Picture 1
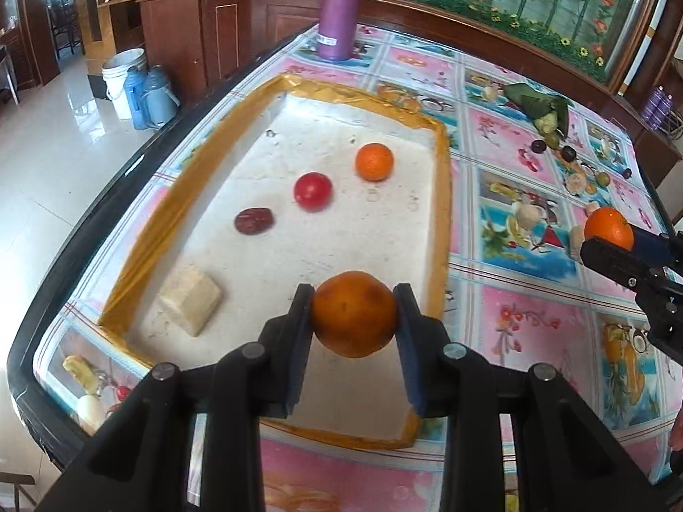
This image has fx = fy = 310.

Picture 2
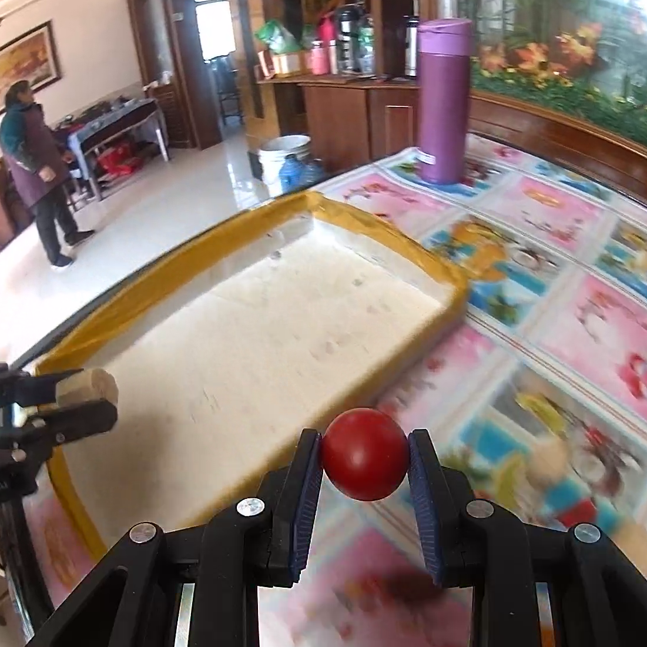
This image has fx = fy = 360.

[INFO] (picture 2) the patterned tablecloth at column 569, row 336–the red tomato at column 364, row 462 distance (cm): 22.1
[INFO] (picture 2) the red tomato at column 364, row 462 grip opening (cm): 3.0
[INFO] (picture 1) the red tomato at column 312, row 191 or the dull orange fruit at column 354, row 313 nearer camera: dull orange fruit
